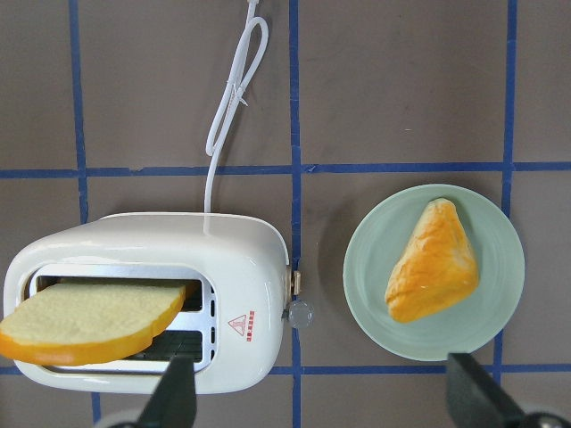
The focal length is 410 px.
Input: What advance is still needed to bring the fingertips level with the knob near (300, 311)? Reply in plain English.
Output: 7.2 inches along the approach axis.
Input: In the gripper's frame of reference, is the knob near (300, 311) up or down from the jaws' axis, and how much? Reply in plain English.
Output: Go 1.6 inches down.
